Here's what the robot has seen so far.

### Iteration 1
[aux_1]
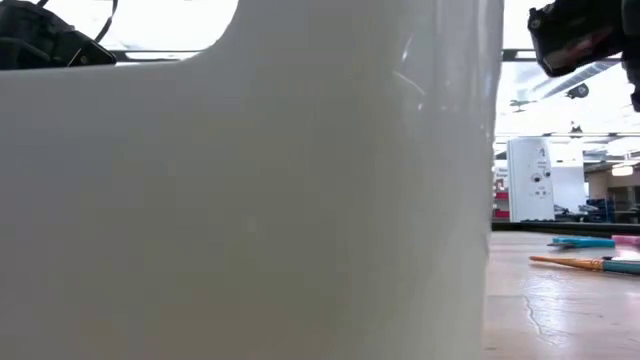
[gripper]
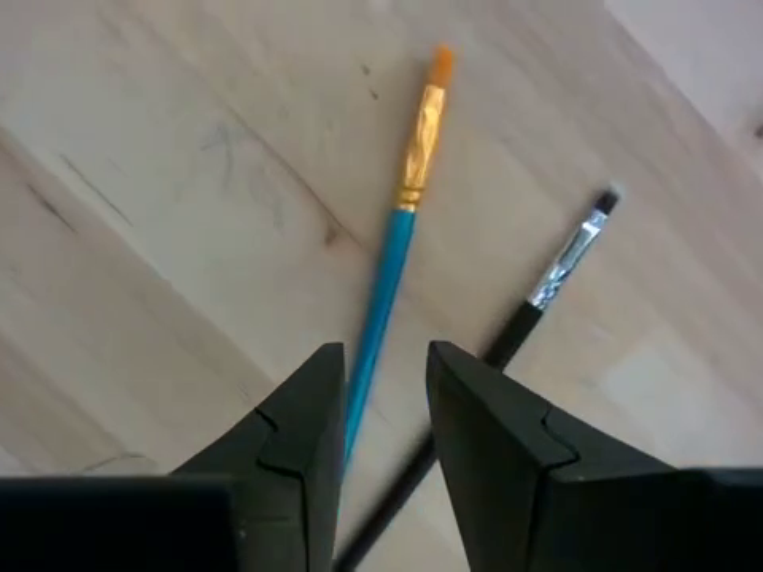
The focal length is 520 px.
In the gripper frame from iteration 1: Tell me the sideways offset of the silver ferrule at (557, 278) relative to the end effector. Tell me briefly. 48 millimeters right, approximately.

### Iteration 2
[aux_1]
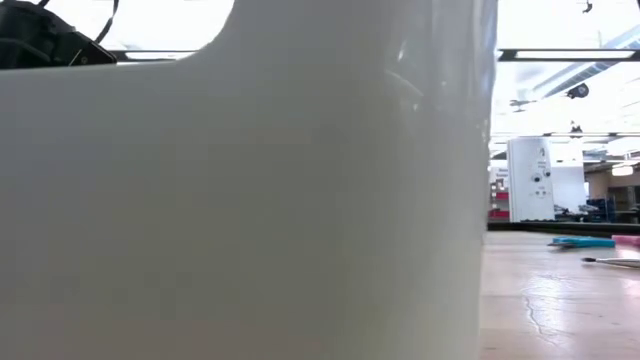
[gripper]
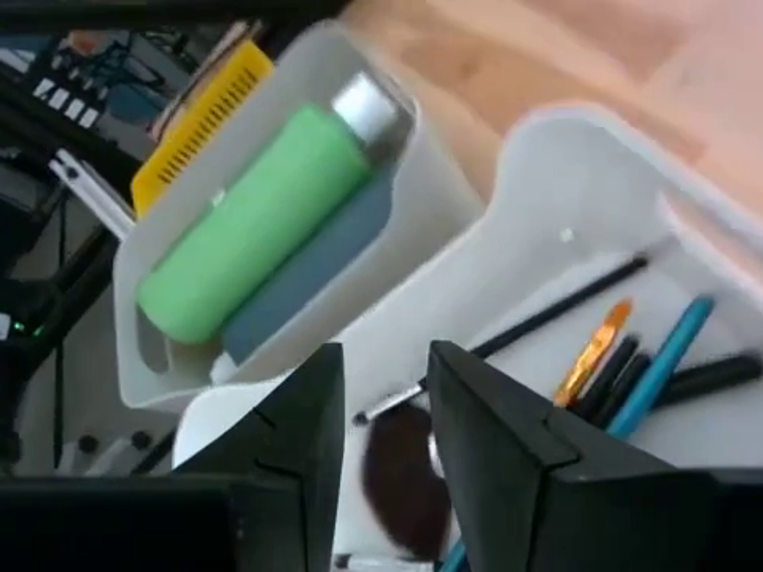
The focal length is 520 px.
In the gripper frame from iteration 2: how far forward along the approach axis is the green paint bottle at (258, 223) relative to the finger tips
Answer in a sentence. I'd say 150 millimeters.

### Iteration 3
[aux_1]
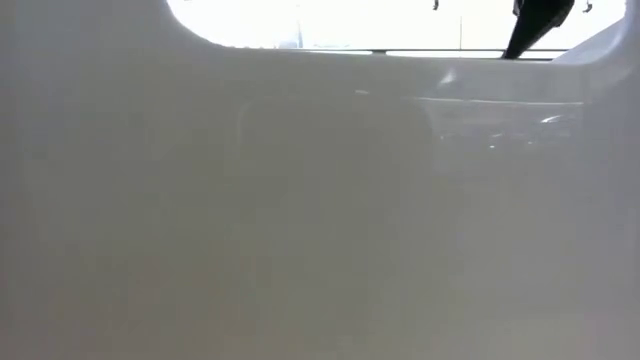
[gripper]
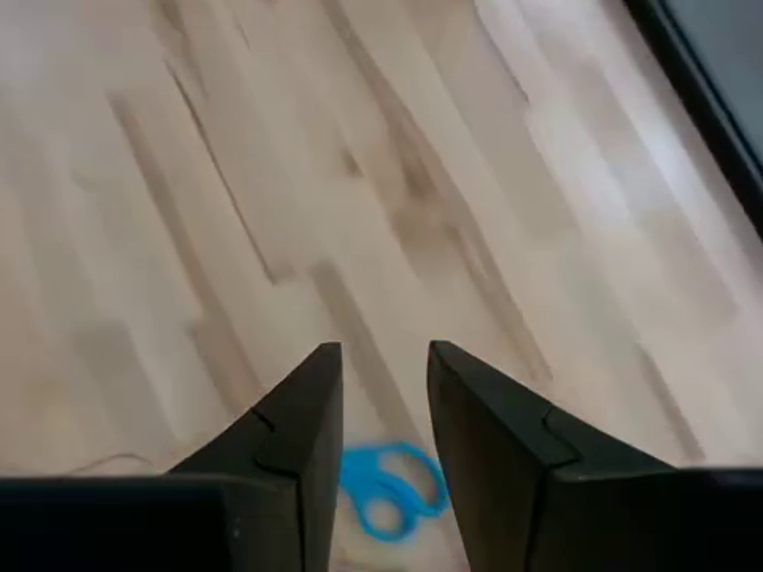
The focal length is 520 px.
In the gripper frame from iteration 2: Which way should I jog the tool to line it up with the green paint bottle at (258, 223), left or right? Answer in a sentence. I'm going with left.
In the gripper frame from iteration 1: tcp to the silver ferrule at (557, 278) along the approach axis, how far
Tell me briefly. 39 millimeters more.
